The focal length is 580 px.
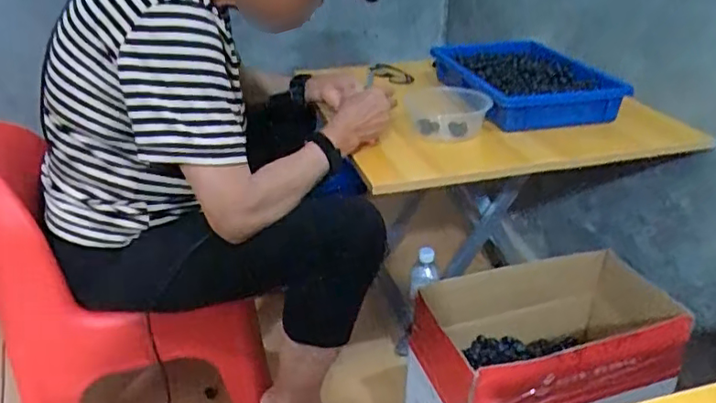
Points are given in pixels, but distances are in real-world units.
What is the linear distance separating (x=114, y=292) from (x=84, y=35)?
36.5cm

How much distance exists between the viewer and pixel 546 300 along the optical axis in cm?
106.1

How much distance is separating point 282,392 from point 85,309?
0.33 m

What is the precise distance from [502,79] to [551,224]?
436 mm

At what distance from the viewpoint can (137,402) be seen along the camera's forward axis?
3.569 ft

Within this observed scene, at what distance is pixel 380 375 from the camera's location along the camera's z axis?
1.21m

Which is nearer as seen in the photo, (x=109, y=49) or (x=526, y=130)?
(x=109, y=49)

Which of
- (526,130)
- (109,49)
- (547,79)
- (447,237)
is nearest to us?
(109,49)

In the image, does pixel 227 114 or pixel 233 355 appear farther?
pixel 233 355

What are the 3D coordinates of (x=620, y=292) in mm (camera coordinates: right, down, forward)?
(481, 167, 1069)

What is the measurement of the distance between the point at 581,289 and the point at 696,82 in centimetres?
42.1

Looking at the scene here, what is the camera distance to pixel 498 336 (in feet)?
3.49

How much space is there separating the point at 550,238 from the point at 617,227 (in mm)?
262

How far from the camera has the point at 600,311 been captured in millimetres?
1077

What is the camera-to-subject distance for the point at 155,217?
0.83m

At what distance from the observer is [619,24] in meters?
1.11

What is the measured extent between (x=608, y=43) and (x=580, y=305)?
1.674 ft

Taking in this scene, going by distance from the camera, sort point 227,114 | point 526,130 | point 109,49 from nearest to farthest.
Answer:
1. point 109,49
2. point 227,114
3. point 526,130

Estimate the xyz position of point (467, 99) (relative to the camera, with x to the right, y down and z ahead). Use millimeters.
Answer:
(203, -189, 1082)

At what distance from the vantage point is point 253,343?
973 millimetres

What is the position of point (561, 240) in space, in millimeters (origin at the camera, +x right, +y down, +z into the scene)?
(511, 98, 1464)

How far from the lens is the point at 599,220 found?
131.7 cm
